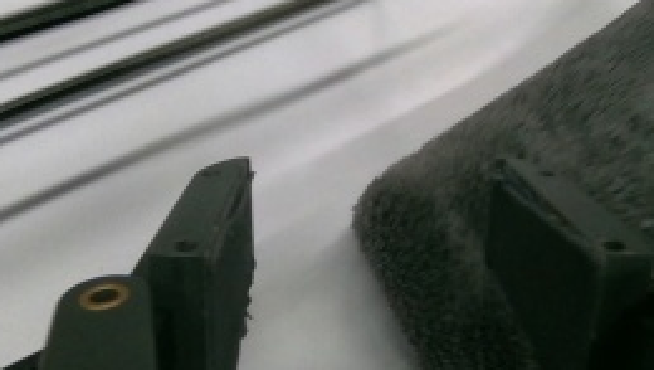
How much distance separates the camera from the point at (124, 39)? Answer in cm. Just the number.
=> 15.3
Measure how far the point at (184, 144) and the point at (343, 315) are from each other. Answer in cm. Just the number.
=> 6.0
From the camera, how far is the point at (320, 3)? Answer in cm. Just the number.
=> 17.0
What's the distance from my viewpoint to the point at (620, 197)? Answer in cm. Just the number.
=> 13.0
